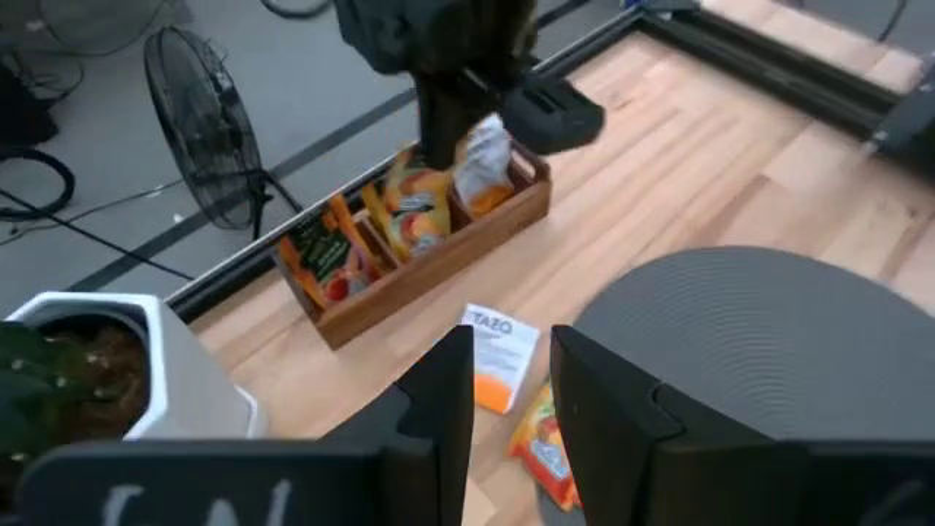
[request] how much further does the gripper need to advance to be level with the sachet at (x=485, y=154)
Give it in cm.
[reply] 33.9
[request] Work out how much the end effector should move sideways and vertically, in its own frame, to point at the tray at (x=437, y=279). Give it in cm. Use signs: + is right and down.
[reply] -4.1, 10.0
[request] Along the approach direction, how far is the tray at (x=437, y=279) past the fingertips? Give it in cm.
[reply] 29.9
